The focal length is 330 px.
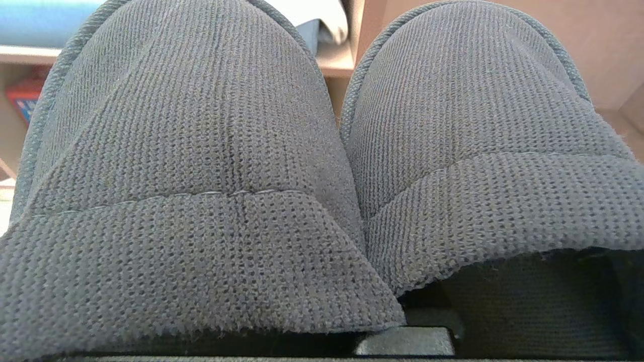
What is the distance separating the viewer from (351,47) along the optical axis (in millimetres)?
615

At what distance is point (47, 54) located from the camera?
0.566 meters

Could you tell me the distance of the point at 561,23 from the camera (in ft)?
3.329
